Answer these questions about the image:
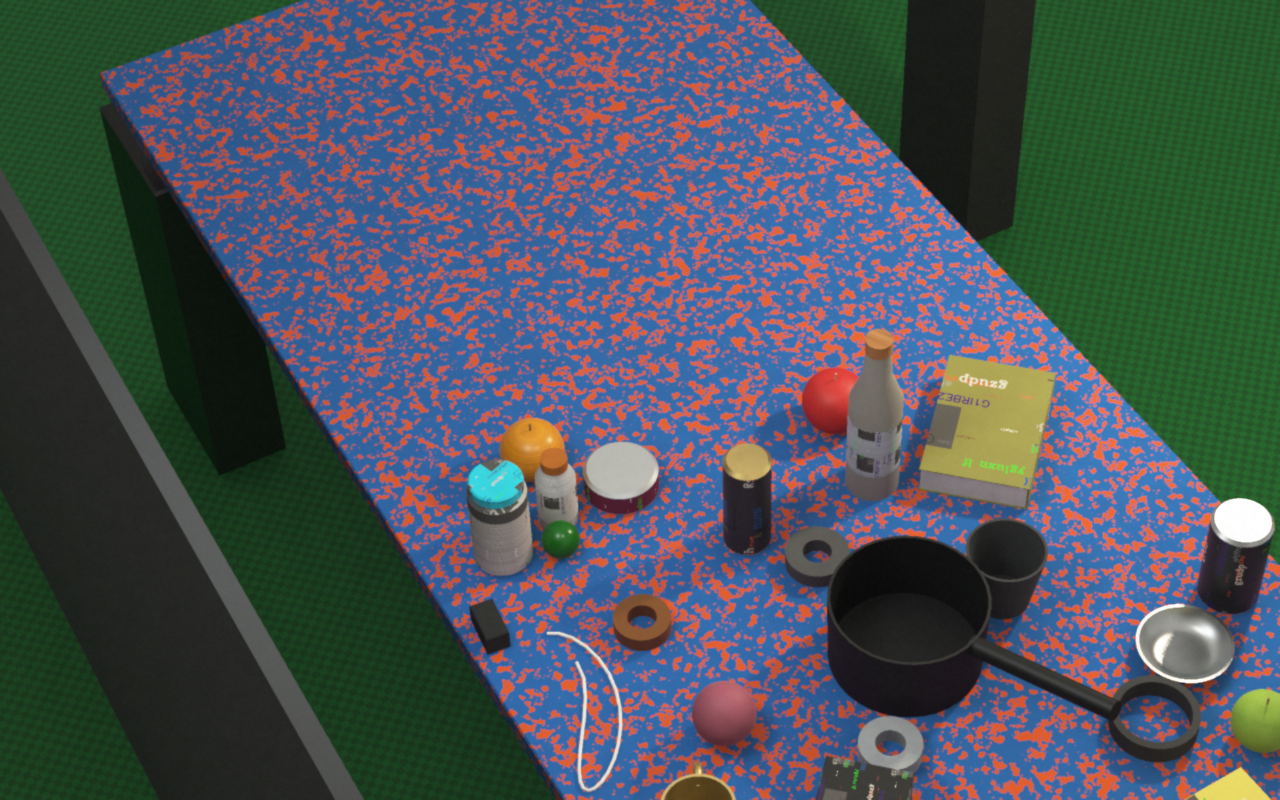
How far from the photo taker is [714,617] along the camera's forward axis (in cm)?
280.9

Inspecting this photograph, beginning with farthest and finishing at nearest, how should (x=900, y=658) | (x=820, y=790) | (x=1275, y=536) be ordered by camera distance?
(x=1275, y=536) → (x=900, y=658) → (x=820, y=790)

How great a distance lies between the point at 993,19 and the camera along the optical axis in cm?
383.2

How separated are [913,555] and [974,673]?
145 mm

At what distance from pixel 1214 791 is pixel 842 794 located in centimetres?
36.3

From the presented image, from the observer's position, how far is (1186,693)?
8.835 ft

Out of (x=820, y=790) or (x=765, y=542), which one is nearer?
(x=820, y=790)

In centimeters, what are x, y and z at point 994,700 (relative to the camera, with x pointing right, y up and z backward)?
(37.1, -31.5, -272.4)

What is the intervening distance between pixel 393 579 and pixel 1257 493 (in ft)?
4.151

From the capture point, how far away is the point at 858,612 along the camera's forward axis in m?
2.802

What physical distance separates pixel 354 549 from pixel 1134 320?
126.1 centimetres

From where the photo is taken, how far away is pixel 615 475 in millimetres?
2904

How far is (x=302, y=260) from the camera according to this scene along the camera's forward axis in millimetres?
3201

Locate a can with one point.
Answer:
(1235,556)

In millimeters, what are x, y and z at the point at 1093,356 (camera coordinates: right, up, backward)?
(697, 67, -3999)

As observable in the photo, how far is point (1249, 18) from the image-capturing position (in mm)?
4529

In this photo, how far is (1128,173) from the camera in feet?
14.020

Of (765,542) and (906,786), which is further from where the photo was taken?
(765,542)
